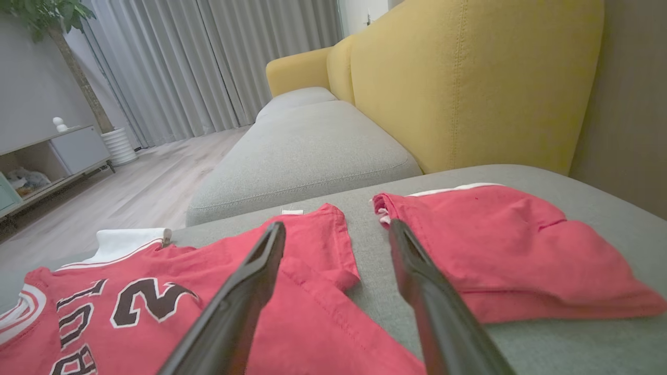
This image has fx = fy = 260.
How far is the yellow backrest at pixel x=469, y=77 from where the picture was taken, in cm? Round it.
44
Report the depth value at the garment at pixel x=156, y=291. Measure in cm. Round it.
21
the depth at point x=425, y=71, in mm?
516
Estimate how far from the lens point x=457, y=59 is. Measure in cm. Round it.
44
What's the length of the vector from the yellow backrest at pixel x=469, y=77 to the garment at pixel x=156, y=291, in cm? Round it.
54
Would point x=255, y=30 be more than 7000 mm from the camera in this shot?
No
